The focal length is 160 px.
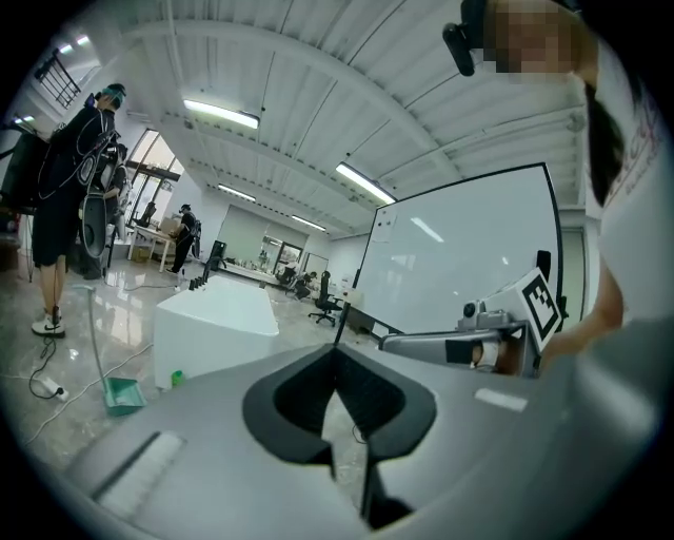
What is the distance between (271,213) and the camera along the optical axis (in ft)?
15.393

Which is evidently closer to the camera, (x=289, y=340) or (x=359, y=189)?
(x=289, y=340)

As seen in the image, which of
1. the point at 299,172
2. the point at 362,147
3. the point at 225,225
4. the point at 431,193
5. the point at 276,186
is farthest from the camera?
the point at 225,225

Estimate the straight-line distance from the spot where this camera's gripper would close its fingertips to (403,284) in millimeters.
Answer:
820

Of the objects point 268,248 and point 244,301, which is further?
point 268,248

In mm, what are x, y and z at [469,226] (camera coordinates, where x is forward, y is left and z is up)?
(583, -613, 202)

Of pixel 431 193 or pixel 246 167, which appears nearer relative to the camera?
pixel 431 193

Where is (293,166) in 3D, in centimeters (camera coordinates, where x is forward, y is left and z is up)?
(246.6, 72.5, 184.4)

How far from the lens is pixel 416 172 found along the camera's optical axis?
1.992m

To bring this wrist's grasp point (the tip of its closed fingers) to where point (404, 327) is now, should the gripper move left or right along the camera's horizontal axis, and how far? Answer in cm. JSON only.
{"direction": "right", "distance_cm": 34.8}

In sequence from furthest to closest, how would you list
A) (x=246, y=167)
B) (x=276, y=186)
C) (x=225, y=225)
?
(x=225, y=225), (x=276, y=186), (x=246, y=167)

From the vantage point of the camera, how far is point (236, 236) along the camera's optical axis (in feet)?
15.238

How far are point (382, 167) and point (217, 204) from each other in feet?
17.156

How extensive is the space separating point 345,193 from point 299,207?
1848mm

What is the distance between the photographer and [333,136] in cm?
180.7

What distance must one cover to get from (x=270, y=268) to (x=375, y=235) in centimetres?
436.1

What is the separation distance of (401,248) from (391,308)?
369 mm

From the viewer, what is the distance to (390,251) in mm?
1006

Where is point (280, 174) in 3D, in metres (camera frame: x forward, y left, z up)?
(3.101, 1.186, 2.121)

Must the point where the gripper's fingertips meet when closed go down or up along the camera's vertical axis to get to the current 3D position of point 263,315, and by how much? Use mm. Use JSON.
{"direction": "down", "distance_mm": 290}

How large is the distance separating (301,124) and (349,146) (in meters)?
0.719

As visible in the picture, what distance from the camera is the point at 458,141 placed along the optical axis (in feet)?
3.642

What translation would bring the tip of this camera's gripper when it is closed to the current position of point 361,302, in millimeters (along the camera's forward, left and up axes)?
(988, -184, -170)

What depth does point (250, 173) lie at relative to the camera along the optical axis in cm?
331.2

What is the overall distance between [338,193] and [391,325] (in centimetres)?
277.6

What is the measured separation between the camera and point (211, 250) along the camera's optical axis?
4575 millimetres

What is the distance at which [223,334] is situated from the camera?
2.356 feet
